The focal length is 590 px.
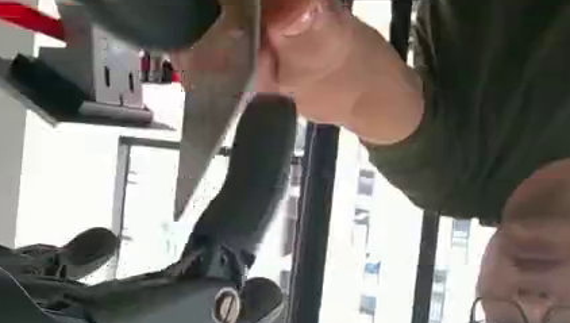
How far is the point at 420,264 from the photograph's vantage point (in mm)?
3405

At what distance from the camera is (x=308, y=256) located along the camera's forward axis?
3.510m

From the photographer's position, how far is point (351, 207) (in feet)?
11.605

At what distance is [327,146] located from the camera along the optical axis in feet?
11.611

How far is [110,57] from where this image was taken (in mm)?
1281
